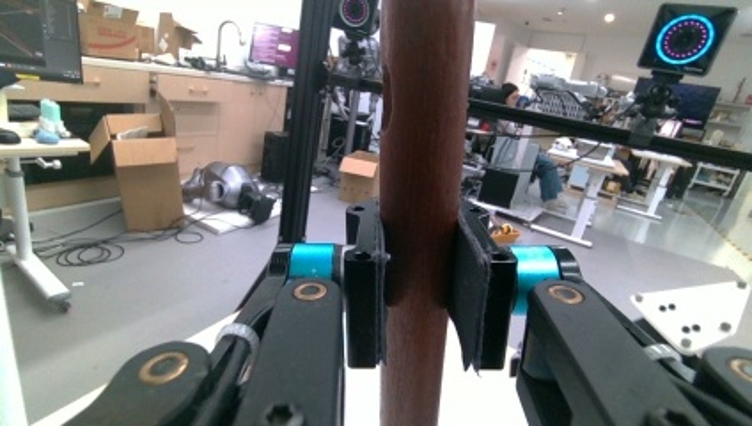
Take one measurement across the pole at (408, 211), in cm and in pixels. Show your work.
True size ≈ 1.8 cm
Edge pixels: (379, 211), (456, 212)
Size in the image = √((456 − 379)² + (212 − 211)²) = 77 px
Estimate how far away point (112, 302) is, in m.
1.496
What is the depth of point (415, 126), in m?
0.083
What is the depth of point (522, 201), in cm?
376.3
